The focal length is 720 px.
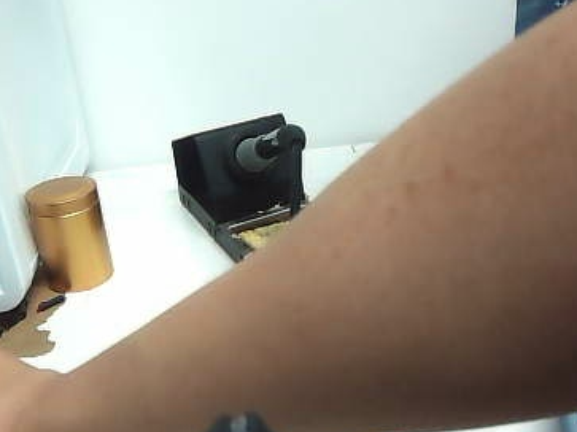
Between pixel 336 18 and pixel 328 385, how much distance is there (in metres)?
0.510

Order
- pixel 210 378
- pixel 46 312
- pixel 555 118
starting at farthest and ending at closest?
pixel 46 312 → pixel 210 378 → pixel 555 118

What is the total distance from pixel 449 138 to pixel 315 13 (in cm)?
49.5

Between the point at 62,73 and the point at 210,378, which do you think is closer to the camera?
the point at 210,378

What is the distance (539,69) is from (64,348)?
12.44 inches

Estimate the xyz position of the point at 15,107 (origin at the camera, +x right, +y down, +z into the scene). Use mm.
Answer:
(-174, -70, 452)

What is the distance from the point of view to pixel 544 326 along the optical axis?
152mm

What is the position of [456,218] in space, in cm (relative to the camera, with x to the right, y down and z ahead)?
(3.5, 0.1, 15.7)

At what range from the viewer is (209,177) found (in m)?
0.512

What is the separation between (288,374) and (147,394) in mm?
46

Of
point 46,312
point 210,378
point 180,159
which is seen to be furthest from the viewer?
point 180,159

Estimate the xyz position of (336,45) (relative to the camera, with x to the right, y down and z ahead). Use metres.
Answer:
(0.041, -0.150, 0.648)

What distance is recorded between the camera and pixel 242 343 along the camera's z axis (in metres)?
0.183

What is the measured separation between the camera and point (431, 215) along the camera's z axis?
0.525 ft

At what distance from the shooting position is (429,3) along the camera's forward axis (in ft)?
2.099

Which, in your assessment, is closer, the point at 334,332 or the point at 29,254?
the point at 334,332

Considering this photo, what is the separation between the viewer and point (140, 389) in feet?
0.654

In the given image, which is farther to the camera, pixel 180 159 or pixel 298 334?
pixel 180 159

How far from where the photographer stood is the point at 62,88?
57.3 centimetres

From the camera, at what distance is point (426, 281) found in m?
0.159

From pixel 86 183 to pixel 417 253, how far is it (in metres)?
0.333

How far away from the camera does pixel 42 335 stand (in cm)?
40.9

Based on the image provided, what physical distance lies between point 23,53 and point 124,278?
0.555 feet
